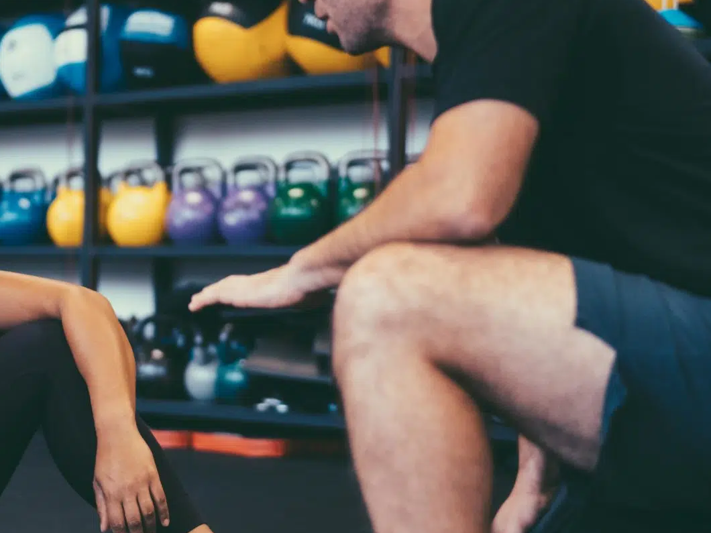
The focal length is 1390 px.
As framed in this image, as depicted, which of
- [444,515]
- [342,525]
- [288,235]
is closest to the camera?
[444,515]

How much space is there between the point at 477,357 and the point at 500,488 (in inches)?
95.8

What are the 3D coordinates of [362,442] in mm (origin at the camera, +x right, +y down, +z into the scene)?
(6, 161, 1271)

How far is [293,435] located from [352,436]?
10.0 feet

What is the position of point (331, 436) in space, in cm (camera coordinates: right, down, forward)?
(-7, 52, 422)

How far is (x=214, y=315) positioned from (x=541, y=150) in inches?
15.7

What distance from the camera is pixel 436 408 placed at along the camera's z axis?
49.5 inches

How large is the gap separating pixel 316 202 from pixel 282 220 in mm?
114

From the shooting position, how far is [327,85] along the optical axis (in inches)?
160

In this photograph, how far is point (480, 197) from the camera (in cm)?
126

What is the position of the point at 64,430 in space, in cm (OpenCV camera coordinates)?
(-38, 21, 178)

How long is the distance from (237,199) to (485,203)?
299 cm

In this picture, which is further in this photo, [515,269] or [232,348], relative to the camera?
[232,348]

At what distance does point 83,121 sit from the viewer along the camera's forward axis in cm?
459

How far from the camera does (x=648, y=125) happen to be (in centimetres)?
136

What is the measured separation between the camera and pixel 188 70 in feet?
14.4

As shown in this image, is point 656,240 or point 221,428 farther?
point 221,428

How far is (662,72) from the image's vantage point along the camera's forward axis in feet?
4.48

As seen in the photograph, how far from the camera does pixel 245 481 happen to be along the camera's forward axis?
11.7ft

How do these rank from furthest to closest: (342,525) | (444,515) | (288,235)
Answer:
(288,235)
(342,525)
(444,515)

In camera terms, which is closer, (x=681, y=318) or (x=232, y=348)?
(x=681, y=318)

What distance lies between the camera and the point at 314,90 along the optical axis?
14.1 ft

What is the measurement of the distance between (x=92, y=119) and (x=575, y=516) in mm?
3279
